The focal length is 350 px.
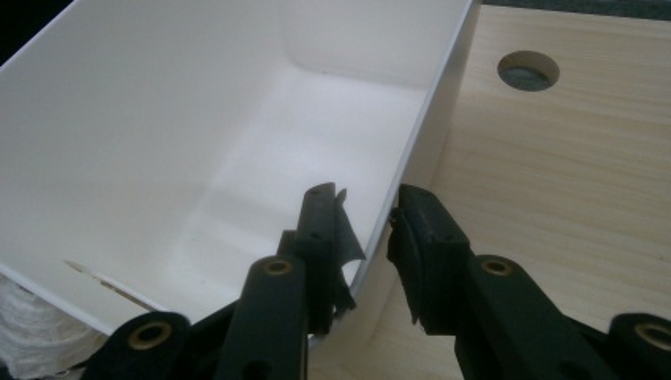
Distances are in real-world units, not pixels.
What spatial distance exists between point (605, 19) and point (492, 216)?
230 millimetres

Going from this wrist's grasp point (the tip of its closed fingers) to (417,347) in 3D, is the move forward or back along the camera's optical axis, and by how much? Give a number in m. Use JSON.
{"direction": "forward", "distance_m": 0.094}

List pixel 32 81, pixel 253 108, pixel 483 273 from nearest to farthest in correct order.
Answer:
pixel 483 273, pixel 32 81, pixel 253 108

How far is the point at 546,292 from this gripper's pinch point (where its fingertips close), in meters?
0.17

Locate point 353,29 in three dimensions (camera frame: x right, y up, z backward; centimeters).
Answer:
(1.6, 13.2, -28.2)

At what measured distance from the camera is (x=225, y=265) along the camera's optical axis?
0.799 feet

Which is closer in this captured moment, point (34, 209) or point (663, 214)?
point (34, 209)

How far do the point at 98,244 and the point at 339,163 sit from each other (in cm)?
17.4

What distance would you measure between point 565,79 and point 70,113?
1.188ft

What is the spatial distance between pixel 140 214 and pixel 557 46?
37.1 centimetres

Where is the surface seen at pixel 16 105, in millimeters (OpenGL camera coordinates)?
(-168, 45, -181)

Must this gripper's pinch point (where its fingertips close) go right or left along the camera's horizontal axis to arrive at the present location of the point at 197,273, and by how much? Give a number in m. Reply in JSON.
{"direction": "left", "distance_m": 0.107}

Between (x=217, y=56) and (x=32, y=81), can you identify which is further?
(x=217, y=56)

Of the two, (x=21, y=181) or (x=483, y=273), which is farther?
(x=21, y=181)

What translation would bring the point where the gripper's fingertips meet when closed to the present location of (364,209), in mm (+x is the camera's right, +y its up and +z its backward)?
(13, -8, -138)

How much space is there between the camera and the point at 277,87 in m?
0.32

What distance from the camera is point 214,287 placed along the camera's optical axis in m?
0.24

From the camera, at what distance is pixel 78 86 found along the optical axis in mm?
202

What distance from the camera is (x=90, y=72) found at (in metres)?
0.20

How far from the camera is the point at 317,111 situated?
11.74 inches

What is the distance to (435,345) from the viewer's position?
0.21m

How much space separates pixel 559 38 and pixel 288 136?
0.26 meters

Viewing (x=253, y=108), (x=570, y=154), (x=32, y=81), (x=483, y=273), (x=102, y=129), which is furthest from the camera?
(x=253, y=108)

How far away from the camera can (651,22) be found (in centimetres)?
30.0

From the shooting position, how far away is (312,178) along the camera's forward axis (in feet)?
0.88

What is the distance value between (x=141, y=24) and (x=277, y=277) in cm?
23.2

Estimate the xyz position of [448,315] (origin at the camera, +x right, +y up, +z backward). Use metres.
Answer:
(0.025, -0.027, -0.075)
